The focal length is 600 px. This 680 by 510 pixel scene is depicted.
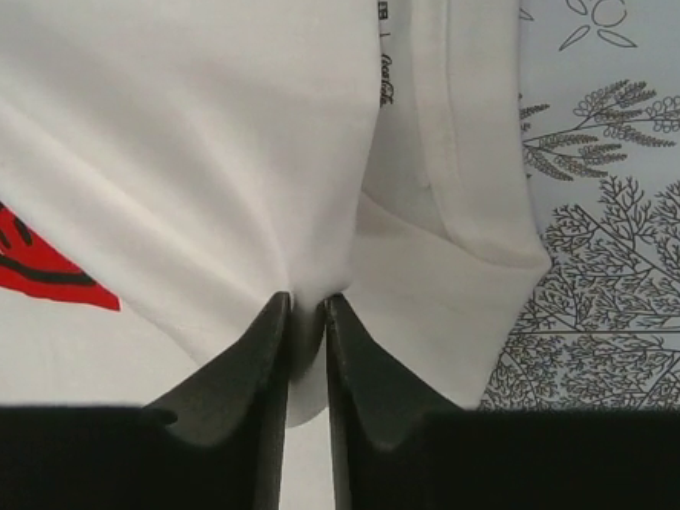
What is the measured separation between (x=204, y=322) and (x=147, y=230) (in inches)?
1.64

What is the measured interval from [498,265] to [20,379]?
0.883 ft

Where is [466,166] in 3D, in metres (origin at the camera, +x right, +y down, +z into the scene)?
(0.040, -0.028, 0.190)

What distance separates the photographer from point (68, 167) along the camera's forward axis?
23.0 centimetres

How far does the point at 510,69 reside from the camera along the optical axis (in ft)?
0.57

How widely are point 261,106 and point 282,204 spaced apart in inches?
1.29

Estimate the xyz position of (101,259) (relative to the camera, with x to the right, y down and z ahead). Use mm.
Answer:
(-96, 2, 239)

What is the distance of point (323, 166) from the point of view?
186 millimetres

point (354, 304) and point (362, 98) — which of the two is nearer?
point (362, 98)

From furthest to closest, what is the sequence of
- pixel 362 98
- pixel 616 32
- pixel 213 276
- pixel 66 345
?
pixel 66 345 → pixel 213 276 → pixel 362 98 → pixel 616 32

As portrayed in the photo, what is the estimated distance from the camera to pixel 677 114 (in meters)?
0.16

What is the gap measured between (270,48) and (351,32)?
0.03 meters

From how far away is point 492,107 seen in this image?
18.0 cm

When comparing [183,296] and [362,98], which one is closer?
[362,98]

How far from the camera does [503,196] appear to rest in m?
0.19

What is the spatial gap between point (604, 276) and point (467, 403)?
0.07m

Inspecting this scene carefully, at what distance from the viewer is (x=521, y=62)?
17.1cm

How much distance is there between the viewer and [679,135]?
0.17 m

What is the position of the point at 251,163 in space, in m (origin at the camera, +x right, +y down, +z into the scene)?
(-0.029, -0.030, 0.197)

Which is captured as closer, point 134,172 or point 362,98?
point 362,98

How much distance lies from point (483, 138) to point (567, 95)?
0.03m

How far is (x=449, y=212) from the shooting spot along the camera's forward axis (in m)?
0.20

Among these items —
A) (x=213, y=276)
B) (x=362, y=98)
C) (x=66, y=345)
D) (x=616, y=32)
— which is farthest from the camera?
(x=66, y=345)
